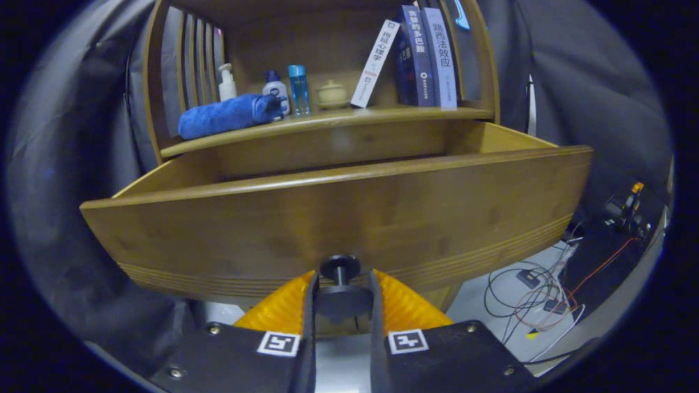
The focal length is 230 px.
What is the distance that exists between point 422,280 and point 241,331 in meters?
0.146

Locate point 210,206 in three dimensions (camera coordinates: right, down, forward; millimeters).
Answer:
(-93, 8, 133)

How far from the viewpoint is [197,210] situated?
134mm

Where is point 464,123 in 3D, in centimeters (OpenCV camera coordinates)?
(20.3, -14.5, 34.5)

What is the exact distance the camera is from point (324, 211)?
0.140 meters

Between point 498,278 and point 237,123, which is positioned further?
point 498,278

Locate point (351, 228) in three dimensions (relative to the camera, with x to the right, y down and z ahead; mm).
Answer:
(1, 24, 147)

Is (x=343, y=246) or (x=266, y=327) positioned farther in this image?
(x=343, y=246)

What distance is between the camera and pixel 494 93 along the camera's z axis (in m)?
0.268

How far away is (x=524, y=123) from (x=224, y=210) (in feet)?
3.764

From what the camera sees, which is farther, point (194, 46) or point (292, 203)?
point (194, 46)

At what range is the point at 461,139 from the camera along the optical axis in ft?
1.211

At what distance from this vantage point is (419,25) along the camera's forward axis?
306mm

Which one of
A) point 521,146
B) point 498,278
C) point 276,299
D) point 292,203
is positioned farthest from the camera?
point 498,278

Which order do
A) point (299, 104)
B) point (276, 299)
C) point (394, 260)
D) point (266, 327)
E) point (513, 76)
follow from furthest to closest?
point (513, 76) → point (299, 104) → point (394, 260) → point (276, 299) → point (266, 327)

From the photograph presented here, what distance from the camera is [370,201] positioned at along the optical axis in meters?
0.139

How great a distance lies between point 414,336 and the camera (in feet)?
0.225

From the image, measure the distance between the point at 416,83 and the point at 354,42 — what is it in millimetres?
292

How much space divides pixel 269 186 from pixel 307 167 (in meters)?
0.304

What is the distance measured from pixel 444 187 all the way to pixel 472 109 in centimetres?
27.3

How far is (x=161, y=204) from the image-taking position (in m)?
0.130

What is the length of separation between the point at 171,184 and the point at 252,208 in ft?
0.725

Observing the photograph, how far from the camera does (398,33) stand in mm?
374
